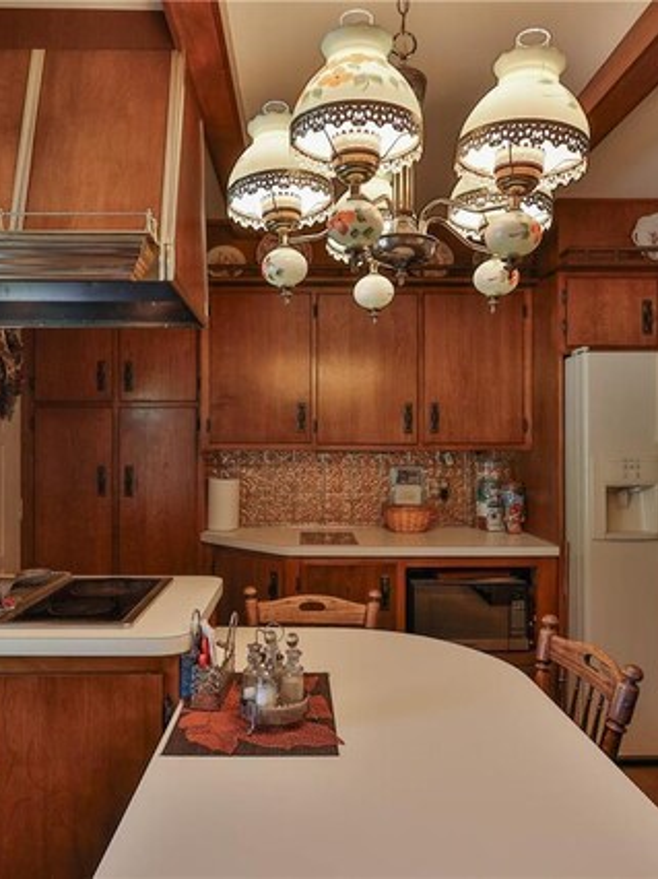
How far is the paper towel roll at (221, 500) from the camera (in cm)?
353.3
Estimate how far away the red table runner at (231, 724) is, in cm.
123.0
